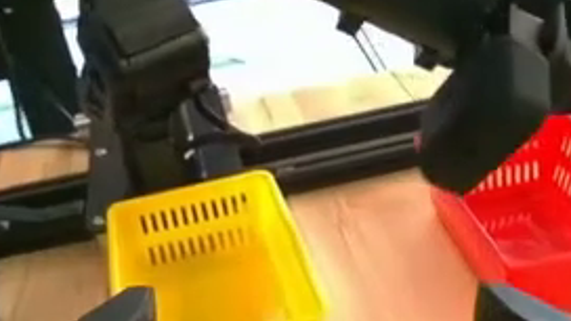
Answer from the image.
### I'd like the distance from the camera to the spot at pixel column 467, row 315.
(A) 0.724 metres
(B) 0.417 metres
(B)

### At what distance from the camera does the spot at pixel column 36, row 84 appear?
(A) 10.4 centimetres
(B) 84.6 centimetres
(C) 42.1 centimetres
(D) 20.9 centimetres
(B)

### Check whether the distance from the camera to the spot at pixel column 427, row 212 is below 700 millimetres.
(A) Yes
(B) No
(A)

